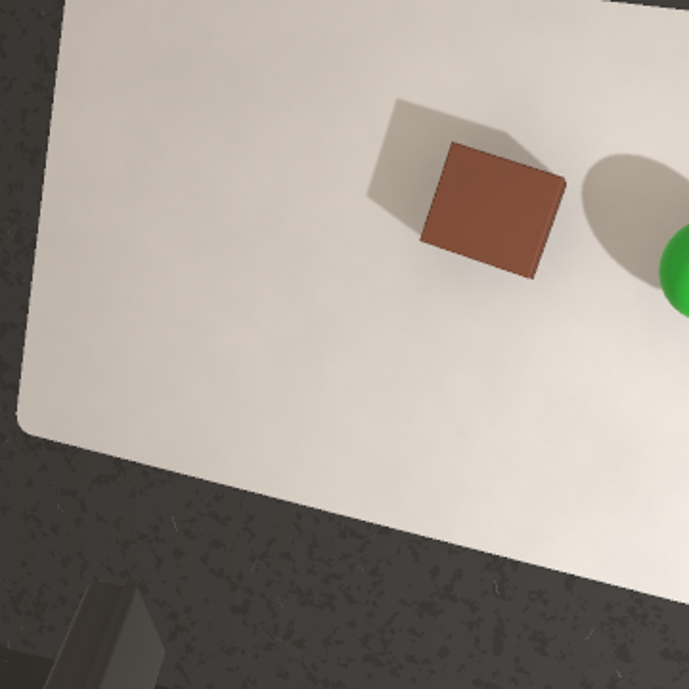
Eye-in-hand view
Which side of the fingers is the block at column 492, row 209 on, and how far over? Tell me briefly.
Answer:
Best guess: 21 mm right.
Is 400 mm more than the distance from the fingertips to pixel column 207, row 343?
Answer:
yes
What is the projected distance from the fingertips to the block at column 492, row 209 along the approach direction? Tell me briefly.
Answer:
205 mm forward.
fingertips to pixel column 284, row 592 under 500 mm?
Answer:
yes
